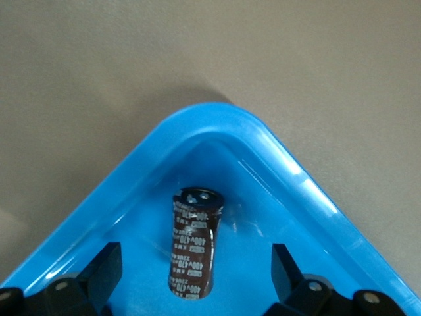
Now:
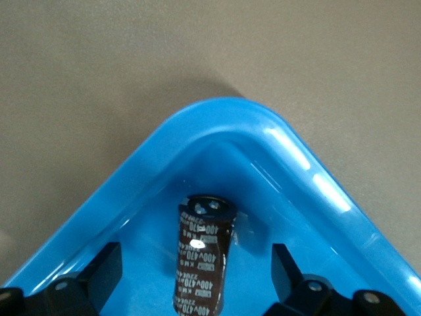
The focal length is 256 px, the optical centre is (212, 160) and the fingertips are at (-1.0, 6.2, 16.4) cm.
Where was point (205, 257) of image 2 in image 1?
[196, 241]
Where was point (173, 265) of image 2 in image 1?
[168, 251]
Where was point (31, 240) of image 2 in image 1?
[39, 230]
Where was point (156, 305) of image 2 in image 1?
[153, 288]
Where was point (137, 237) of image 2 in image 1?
[135, 225]
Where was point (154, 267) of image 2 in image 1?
[151, 254]
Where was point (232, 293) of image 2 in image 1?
[222, 275]
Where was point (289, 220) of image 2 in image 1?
[272, 211]
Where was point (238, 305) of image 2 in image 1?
[227, 287]
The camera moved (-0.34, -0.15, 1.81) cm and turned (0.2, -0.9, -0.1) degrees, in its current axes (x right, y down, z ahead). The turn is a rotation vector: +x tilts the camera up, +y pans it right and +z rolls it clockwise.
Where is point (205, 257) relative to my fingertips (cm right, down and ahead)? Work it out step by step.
In image 1: (196, 241)
Lens distortion: small
With the camera's turn undone = (196, 241) rotated by (-0.2, 0.9, 0.1) degrees = (200, 242)
Parallax in y = 242 − 257 = -15 px
Pixels from centre = 242 − 160 = 82 px
Depth = (focal length × move down − pixels from centre × move ahead) ÷ parallax = (256 × (-0.15) − 82 × 1.81) ÷ (-15) = (-38.4 − 148.42) ÷ (-15) = -186.82 ÷ (-15) = 12.5 cm
Right of the camera = (x − centre x) × depth ÷ focal length = (205 − 212) × 12.5 ÷ 256 = -0.3 cm
Down from the camera = (y − centre y) × depth ÷ focal length = (257 − 160) × 12.5 ÷ 256 = 4.7 cm
Offset = (right, down, depth) − fingertips = (-0.3, 4.7, 12.5) − (-1.0, 6.2, 16.4) = (0.7, -1.5, -3.9) cm
Between the fingers? no
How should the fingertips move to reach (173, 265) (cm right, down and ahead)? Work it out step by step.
In image 1: (168, 251)
Lens distortion: small
With the camera's turn undone = (168, 251) rotated by (-0.2, 0.9, 0.1) degrees = (172, 252)
Parallax in y = 252 − 265 = -13 px
Pixels from centre = 252 − 160 = 92 px
Depth = (focal length × move down − pixels from centre × move ahead) ÷ parallax = (256 × (-0.15) − 92 × 1.81) ÷ (-13) = (-38.4 − 166.52) ÷ (-13) = -204.92 ÷ (-13) = 15.8 cm
Right of the camera = (x − centre x) × depth ÷ focal length = (173 − 212) × 15.8 ÷ 256 = -2.4 cm
Down from the camera = (y − centre y) × depth ÷ focal length = (265 − 160) × 15.8 ÷ 256 = 6.5 cm
Offset = (right, down, depth) − fingertips = (-2.4, 6.5, 15.8) − (-1.0, 6.2, 16.4) = (-1.4, 0.3, -0.6) cm
Between the fingers? yes
